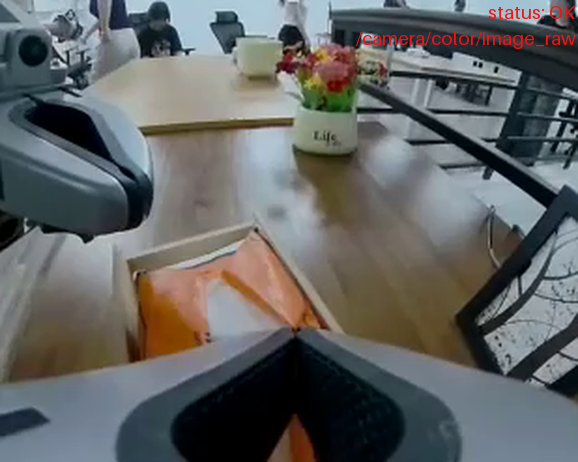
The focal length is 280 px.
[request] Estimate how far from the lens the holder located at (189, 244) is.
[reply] 0.22 m
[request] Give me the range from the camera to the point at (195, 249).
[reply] 0.23 m
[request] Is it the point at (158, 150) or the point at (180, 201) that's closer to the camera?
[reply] The point at (180, 201)
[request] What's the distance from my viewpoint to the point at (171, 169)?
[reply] 0.44 m
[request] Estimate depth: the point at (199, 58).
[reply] 1.26 m
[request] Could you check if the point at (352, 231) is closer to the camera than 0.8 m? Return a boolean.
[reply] True
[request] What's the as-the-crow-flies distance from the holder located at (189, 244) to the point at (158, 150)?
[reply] 0.35 m
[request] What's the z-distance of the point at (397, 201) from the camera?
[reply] 0.39 m
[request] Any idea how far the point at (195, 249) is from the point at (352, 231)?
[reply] 0.19 m
